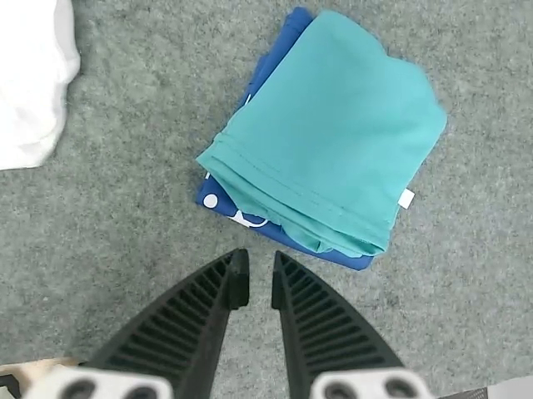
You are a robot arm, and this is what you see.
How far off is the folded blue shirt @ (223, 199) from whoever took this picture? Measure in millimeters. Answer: Approximately 274 millimeters
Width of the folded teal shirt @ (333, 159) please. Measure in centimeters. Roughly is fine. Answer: Approximately 14 centimeters
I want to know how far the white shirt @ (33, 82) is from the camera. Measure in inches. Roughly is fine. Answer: Approximately 10 inches
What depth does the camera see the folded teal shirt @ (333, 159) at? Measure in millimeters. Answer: Approximately 275 millimeters
